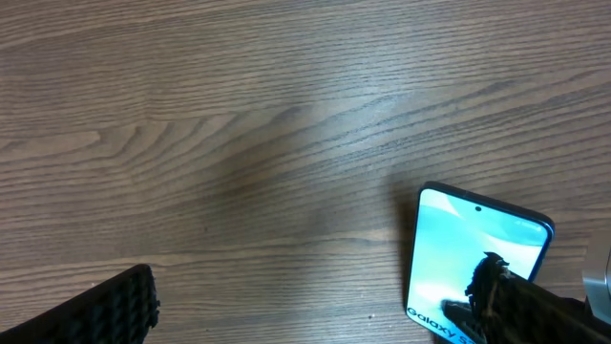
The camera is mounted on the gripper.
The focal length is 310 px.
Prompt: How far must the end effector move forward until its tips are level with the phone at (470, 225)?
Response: Roughly 9.7 centimeters.

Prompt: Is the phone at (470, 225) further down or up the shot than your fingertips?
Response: In the shot, the phone at (470, 225) appears further up.

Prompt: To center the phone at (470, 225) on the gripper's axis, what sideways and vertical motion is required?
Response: Shift 10.9 centimeters right and 4.8 centimeters down.

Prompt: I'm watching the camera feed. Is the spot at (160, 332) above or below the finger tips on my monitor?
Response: The spot at (160, 332) appears below the finger tips in the image.

